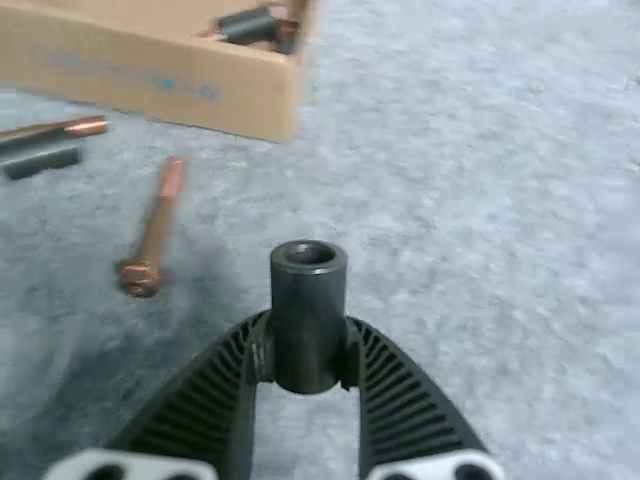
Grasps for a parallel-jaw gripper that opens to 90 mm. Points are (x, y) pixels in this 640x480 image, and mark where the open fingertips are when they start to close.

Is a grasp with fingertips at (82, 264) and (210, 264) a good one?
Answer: Yes

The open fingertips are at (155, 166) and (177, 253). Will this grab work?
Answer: No

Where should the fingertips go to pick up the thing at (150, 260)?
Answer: [[123, 221], [198, 223]]

